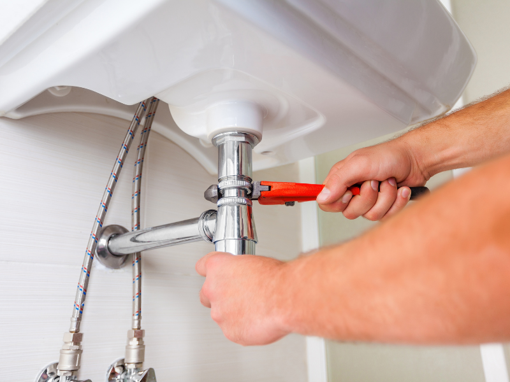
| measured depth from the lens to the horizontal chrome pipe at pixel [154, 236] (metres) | 0.622 |
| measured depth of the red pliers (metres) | 0.579 |
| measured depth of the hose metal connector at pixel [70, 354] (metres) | 0.584 |
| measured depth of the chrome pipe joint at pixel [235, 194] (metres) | 0.556 |
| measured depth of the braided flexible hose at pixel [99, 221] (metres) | 0.631 |
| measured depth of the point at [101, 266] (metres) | 0.685 |
